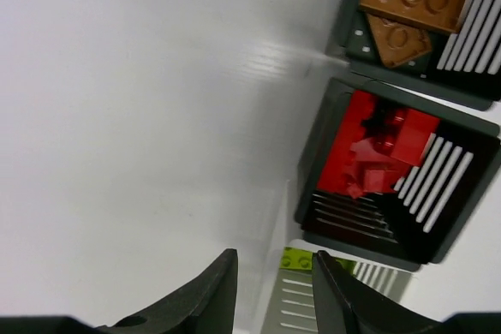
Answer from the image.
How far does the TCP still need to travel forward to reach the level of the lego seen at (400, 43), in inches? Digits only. 5.8
